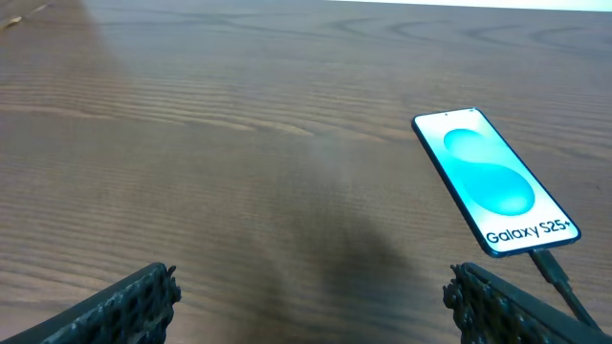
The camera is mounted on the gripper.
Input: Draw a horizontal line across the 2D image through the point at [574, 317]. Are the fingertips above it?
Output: yes
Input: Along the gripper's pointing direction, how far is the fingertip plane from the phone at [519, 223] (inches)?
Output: 4.9
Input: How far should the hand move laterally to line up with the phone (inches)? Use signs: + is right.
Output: +6.4
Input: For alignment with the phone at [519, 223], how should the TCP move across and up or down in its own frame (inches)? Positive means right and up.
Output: +6.4, -2.6
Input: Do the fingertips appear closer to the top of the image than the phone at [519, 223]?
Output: no
